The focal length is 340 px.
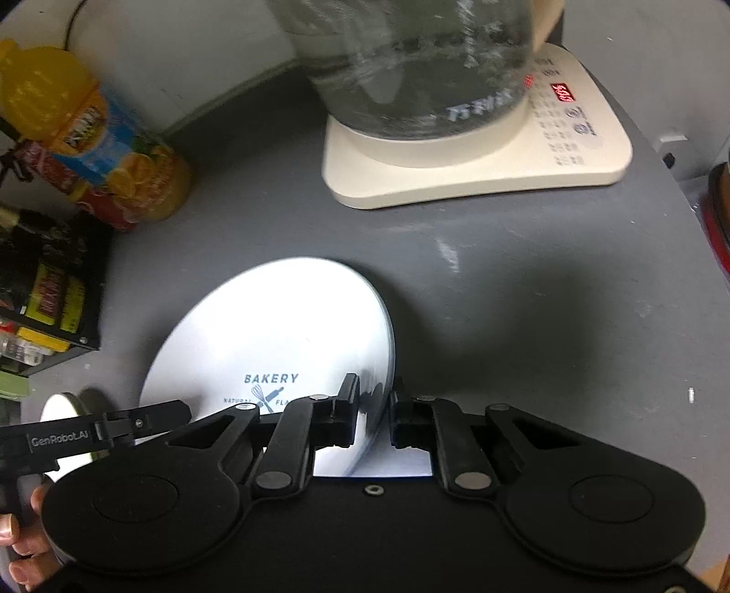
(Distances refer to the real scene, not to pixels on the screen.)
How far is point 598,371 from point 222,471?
18.6cm

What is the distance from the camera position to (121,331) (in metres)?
0.286

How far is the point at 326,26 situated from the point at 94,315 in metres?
0.397

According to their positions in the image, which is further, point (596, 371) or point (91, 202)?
point (91, 202)

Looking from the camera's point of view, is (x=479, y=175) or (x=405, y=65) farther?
(x=479, y=175)

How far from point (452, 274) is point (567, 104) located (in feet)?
0.520

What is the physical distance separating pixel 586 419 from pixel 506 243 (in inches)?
4.56

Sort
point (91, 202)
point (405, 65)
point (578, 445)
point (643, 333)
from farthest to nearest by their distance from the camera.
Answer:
point (91, 202) > point (643, 333) > point (405, 65) > point (578, 445)

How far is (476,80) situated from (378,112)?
0.058m

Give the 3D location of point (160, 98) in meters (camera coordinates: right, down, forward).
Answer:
(-0.229, -0.218, 0.261)

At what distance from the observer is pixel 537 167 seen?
181 millimetres

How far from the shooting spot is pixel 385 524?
0.047 meters

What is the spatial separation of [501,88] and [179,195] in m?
0.319

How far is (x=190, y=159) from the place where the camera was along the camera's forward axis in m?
0.326

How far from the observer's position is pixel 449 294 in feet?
0.653

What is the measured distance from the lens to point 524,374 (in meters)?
0.172

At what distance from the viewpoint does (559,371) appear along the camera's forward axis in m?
0.166

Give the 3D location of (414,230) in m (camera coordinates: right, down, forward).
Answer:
(0.027, -0.047, 0.219)

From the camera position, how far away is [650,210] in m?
0.172

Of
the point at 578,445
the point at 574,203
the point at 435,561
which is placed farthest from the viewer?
the point at 574,203

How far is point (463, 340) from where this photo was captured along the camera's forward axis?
18.8cm

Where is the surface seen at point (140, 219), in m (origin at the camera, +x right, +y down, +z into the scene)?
(-0.285, -0.101, 0.334)

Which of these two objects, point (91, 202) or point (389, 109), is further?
point (91, 202)
